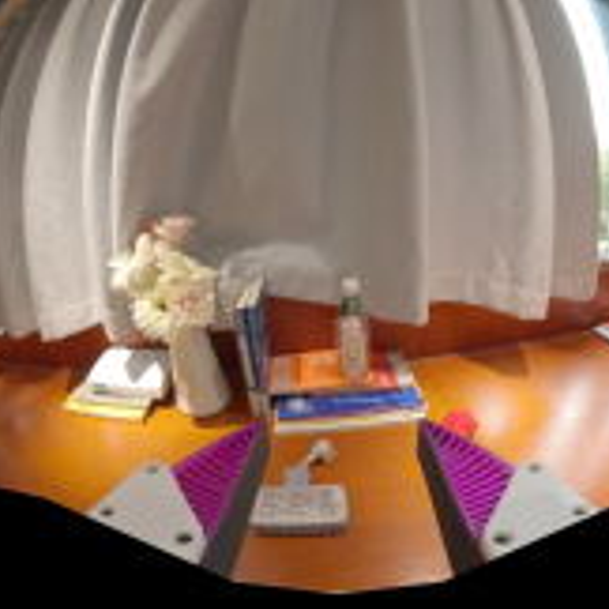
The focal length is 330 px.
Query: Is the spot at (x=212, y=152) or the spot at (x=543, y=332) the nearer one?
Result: Should be the spot at (x=212, y=152).
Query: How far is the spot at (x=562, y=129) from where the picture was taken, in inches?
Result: That's 20.2 inches.
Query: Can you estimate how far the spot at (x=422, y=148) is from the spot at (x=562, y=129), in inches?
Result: I get 16.9 inches.
